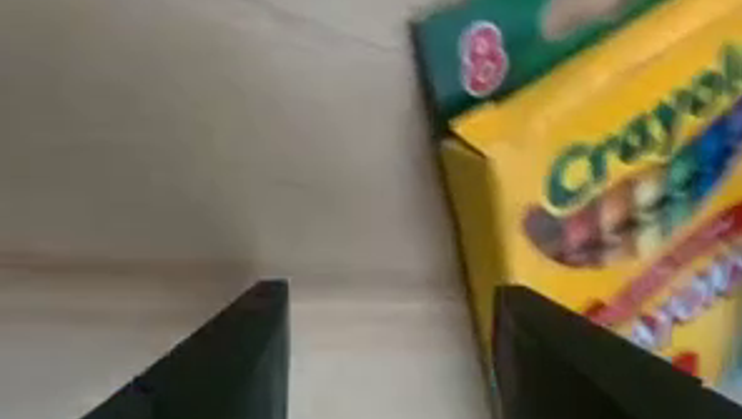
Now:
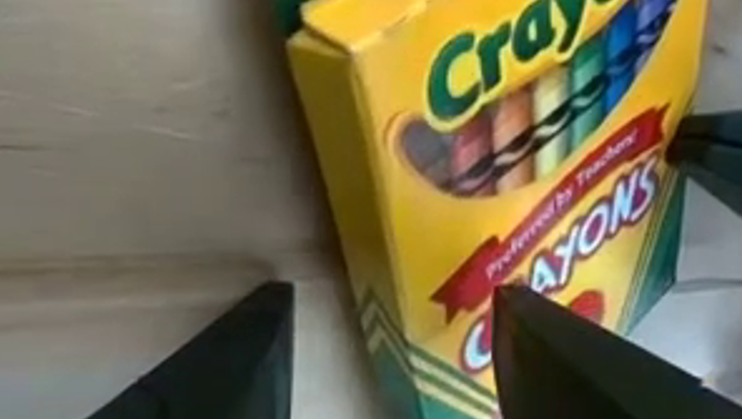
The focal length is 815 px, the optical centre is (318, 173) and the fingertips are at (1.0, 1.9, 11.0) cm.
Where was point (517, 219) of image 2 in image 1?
[620, 287]
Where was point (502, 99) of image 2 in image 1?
[609, 192]
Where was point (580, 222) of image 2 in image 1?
[679, 292]
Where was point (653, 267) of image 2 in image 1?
out of view
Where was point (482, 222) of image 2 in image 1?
[589, 288]
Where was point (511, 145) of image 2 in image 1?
[616, 229]
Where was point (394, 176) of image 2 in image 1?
[516, 250]
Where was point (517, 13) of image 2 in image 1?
[622, 126]
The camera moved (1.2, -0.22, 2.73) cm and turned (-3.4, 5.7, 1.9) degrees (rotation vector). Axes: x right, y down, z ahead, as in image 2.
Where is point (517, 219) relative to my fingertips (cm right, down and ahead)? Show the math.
In image 1: (620, 287)
Lens distortion: too large to triangulate
Depth by eye ≈ 11.2 cm
Right of the camera = (x - centre x) * depth / focal length = (517 - 318) * 11.2 / 815 = 2.7 cm
Down from the camera = (y - centre y) * depth / focal length = (219 - 173) * 11.2 / 815 = 0.6 cm
Offset = (right, down, depth) - fingertips = (2.7, 0.6, 11.2) - (1.0, 1.9, 11.0) = (1.7, -1.3, 0.2) cm
Between the fingers? maybe
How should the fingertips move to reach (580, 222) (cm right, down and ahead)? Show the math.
In image 1: (679, 292)
Lens distortion: small
Corrected for the turn = (679, 292) rotated by (3.4, -5.7, -1.9) degrees = (587, 229)
Shift in x = 587 - 580 = 7 px, too small to triangulate
Depth by eye ≈ 12.5 cm
Right of the camera = (x - centre x) * depth / focal length = (580 - 318) * 12.5 / 815 = 4.0 cm
Down from the camera = (y - centre y) * depth / focal length = (222 - 173) * 12.5 / 815 = 0.8 cm
Offset = (right, down, depth) - fingertips = (4.0, 0.8, 12.5) - (1.0, 1.9, 11.0) = (3.0, -1.1, 1.5) cm
Between the fingers? no
